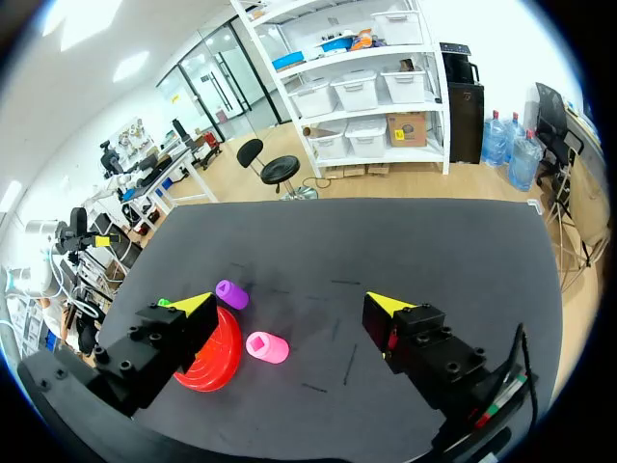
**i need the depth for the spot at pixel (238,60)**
9.0 ft

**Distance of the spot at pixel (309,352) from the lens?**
0.8 ft

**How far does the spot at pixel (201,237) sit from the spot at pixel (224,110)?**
13.7 ft

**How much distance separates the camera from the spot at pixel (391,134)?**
4.4 ft

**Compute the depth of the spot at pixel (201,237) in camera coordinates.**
1.7 ft

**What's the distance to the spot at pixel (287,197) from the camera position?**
5.7 ft

